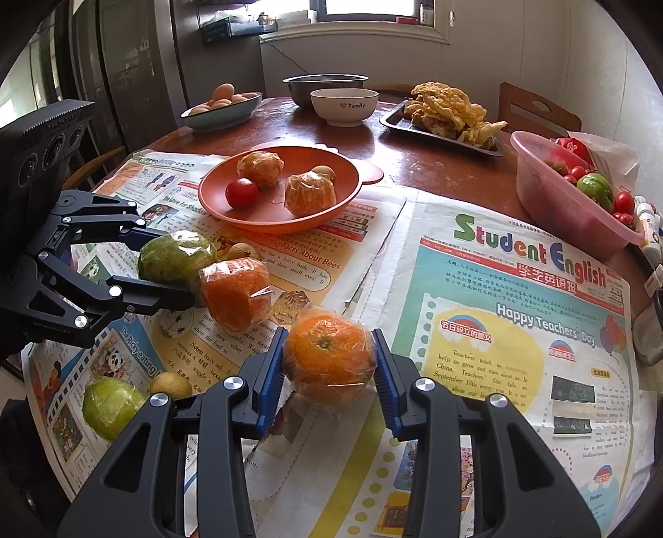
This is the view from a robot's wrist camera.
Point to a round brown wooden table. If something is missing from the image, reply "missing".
column 435, row 166
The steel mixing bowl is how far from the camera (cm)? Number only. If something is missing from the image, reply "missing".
39.0
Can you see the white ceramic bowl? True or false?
True
